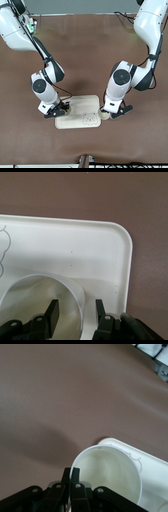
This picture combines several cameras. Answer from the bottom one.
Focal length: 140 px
- viewer distance to the tray @ (x=166, y=473): 0.320 metres.
- the surface at (x=68, y=371) rearward offset from the cup @ (x=107, y=478): 0.108 metres.
- z offset the surface at (x=145, y=376) from the surface at (x=12, y=361): 0.044 metres.
- sensor-to-surface at (x=67, y=383) distance: 0.299 metres.
